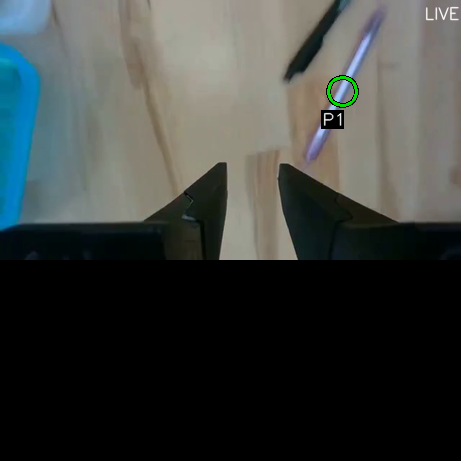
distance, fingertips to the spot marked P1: 135 mm
